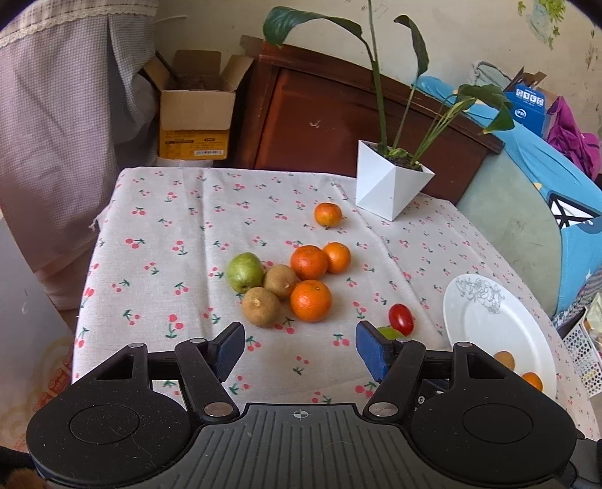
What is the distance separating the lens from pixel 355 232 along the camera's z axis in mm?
330

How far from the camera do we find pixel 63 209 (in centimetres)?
31.6

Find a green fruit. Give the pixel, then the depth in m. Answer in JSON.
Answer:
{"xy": [245, 271], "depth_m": 0.202}

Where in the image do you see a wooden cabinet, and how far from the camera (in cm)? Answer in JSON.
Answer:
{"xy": [320, 112], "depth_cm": 33.5}

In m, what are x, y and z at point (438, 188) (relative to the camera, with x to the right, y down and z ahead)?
(0.267, -0.142, 0.496)

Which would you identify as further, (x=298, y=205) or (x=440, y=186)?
(x=440, y=186)

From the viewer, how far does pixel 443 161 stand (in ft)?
1.47

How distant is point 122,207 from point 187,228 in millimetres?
78

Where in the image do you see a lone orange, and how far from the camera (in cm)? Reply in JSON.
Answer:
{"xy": [328, 215], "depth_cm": 30.3}

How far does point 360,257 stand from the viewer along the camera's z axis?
11.61 inches

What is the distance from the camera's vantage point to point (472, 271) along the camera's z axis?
0.35 m

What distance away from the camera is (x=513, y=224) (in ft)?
1.41

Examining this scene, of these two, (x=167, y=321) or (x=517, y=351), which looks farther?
(x=517, y=351)

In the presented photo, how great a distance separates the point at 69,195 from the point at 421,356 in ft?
1.56

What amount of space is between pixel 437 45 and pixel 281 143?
2.316 feet

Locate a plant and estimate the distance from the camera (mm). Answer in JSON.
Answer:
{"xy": [391, 184], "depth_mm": 335}

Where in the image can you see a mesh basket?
(582, 357)

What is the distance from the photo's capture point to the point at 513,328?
0.914 feet

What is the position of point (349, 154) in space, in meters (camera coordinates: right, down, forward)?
(0.071, -0.159, 0.396)

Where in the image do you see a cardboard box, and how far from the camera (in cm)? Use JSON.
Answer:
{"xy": [196, 112], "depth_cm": 39.2}

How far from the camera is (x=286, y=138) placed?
1.161ft

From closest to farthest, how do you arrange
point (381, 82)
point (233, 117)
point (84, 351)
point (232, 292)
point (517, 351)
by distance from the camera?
point (84, 351) < point (232, 292) < point (517, 351) < point (381, 82) < point (233, 117)

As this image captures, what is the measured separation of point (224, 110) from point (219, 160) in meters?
0.11
